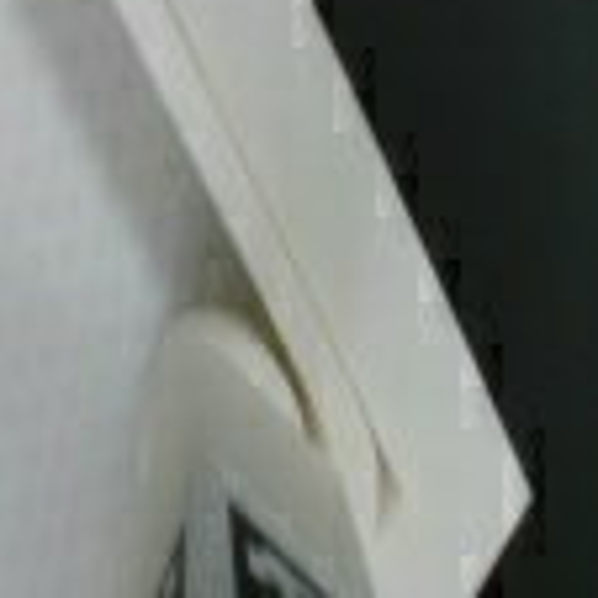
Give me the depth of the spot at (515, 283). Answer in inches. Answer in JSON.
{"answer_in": 7.9}
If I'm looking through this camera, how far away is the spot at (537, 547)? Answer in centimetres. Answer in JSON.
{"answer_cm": 21.0}
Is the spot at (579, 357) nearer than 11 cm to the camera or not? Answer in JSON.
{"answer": false}
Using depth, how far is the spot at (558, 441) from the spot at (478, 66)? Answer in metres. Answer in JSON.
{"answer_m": 0.056}
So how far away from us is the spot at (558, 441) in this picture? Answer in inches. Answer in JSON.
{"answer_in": 8.2}
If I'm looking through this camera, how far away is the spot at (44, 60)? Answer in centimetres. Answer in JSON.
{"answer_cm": 17.0}
